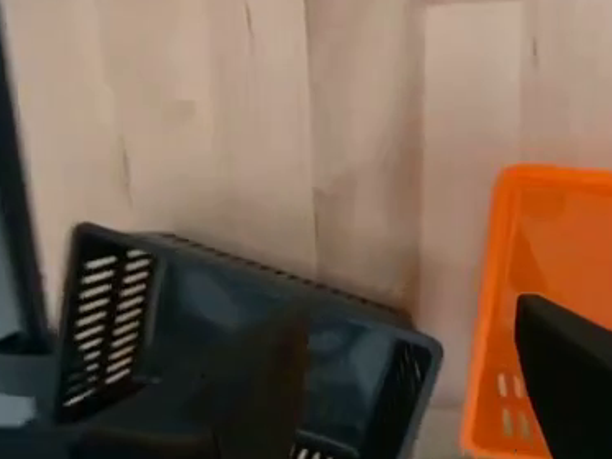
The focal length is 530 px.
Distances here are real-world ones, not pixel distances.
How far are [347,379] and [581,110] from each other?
16.8 centimetres

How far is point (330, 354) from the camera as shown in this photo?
0.877 feet

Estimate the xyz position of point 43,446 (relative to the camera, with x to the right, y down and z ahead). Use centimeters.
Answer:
(-1.7, 1.4, 3.6)

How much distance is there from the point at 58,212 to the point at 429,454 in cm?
22.8

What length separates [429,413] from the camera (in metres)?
0.263

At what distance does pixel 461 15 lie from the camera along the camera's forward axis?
21.7cm

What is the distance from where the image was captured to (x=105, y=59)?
0.863 feet

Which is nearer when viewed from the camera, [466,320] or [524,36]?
[524,36]

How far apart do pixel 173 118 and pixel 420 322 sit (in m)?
0.154

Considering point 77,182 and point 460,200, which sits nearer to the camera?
point 460,200

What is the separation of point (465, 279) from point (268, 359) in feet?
0.603

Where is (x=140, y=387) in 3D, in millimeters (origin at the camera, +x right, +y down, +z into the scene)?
(-87, 85, 297)

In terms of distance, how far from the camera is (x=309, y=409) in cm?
27.7

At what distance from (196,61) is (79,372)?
153mm

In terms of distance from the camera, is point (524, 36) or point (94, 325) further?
point (94, 325)

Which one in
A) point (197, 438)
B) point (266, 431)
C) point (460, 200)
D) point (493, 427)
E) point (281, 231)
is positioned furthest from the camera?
point (281, 231)

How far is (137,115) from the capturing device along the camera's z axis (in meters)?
0.266

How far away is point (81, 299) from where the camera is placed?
0.241 m

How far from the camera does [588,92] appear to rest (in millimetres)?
210

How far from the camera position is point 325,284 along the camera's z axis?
0.261m

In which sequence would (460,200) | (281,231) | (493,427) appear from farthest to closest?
(281,231), (460,200), (493,427)

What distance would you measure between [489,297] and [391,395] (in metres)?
0.087

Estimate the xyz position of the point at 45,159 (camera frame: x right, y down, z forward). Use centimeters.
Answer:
(-13.0, -3.5, 28.4)
